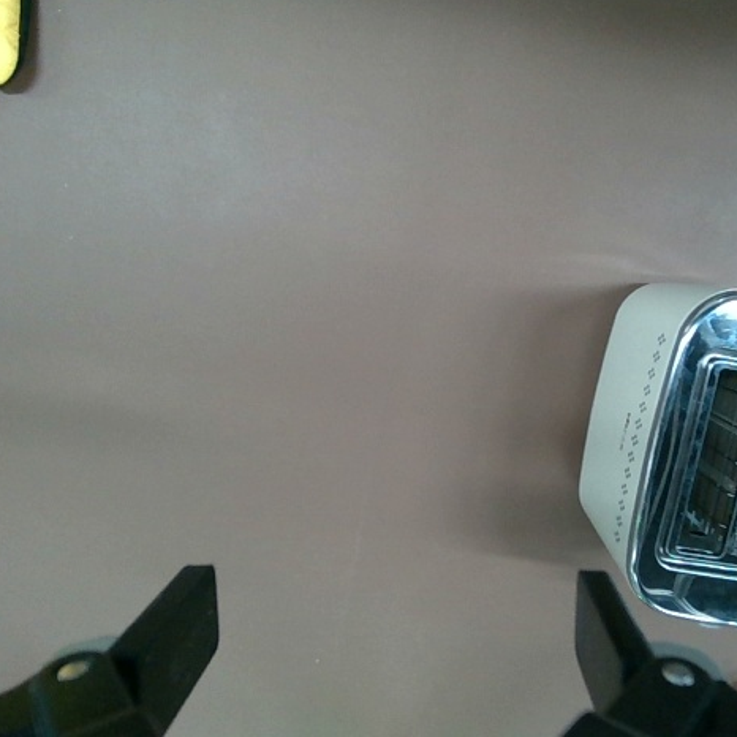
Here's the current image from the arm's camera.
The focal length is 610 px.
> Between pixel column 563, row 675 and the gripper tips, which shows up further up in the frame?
the gripper tips
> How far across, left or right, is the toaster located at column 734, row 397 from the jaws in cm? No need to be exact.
23 to the right
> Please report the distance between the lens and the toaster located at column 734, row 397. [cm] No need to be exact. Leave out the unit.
46
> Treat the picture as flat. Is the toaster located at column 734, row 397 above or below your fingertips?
above
